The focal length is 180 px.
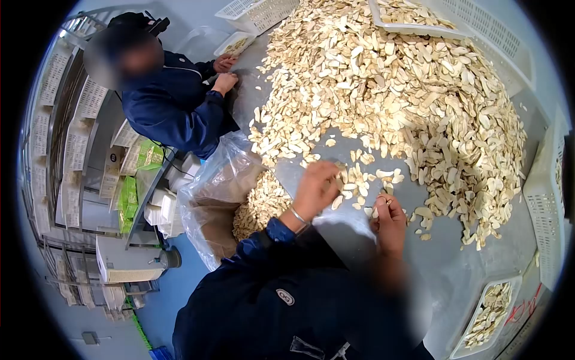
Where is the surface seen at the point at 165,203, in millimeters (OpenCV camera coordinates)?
(-1195, 233, 1333)

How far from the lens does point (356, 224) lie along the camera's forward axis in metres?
0.402

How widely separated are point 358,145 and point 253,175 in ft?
1.822

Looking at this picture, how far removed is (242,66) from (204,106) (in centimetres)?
35.1

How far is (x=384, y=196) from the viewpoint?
0.338 metres

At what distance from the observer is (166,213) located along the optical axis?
1325mm

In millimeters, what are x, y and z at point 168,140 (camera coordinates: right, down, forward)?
(-427, -124, 490)

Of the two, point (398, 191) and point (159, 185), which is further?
point (159, 185)

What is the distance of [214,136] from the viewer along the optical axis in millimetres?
700

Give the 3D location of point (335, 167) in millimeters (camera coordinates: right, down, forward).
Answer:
(83, -22, 398)

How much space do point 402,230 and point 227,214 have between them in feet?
2.933

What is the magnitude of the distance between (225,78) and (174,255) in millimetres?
2227

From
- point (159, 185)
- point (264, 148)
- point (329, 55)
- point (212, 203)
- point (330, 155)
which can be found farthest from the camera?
point (159, 185)

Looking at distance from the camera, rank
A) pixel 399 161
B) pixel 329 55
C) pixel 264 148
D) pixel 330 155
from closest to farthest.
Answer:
pixel 329 55
pixel 399 161
pixel 330 155
pixel 264 148

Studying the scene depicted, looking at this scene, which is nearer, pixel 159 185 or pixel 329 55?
pixel 329 55

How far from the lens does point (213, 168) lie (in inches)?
27.36

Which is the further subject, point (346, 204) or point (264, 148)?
point (264, 148)

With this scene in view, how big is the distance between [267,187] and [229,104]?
407 millimetres

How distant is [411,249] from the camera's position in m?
0.340

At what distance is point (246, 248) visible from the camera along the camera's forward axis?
0.368m

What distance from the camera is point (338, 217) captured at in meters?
0.423

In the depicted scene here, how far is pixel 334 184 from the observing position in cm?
39.1

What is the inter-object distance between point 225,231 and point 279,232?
0.651 m
